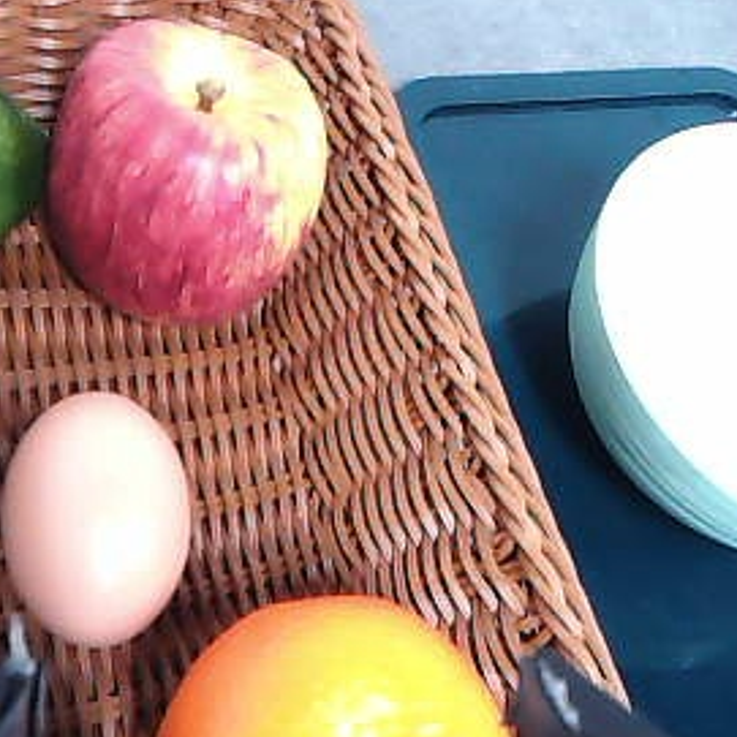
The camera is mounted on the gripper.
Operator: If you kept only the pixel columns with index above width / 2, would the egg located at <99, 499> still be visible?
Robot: no
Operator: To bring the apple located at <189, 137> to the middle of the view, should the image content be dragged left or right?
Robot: right
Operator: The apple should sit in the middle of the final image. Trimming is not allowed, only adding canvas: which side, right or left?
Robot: left
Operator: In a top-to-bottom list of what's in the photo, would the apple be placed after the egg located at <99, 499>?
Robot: no
